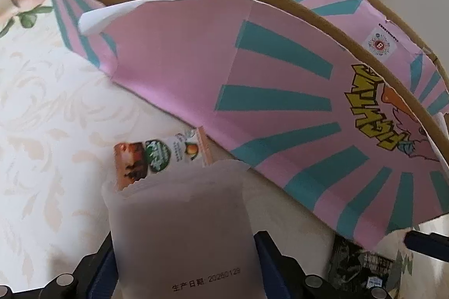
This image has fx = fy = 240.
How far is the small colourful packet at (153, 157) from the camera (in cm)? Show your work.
Actual size ≈ 5.7 cm
Edge pixels: (115, 167), (207, 145)
Apparent size = sqrt((207 - 115)^2 + (167 - 145)^2) = 95 px
Distance from the camera = focal length * actual size / apparent size = 240 * 5.7 / 95 = 14.4 cm
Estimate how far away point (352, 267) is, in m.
0.127
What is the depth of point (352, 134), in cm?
8.8
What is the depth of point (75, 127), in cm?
14.5
